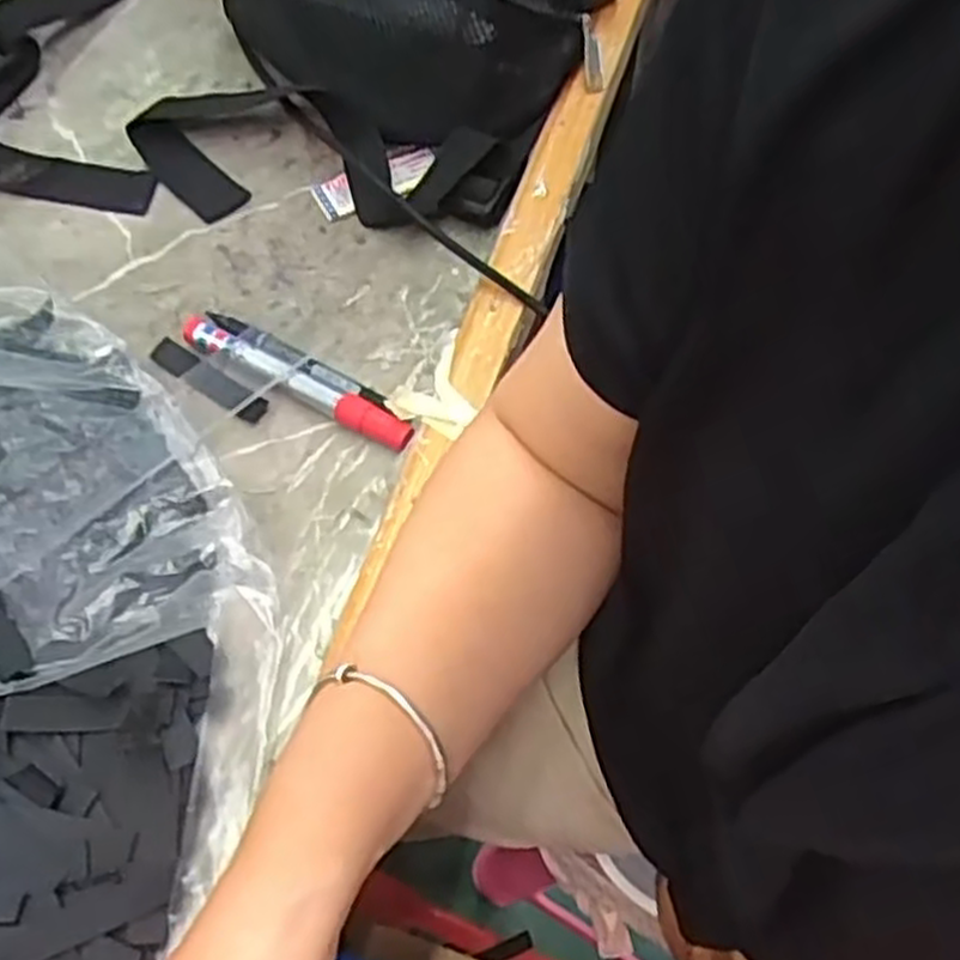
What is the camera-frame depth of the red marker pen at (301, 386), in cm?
48.5
